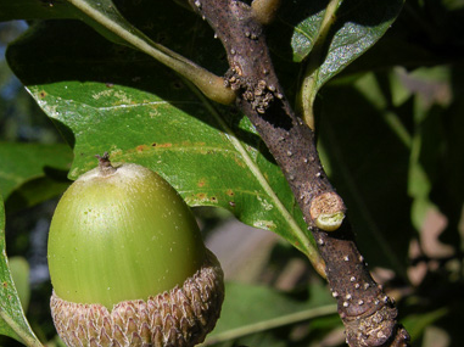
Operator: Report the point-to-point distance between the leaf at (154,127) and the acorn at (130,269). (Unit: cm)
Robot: 2.0
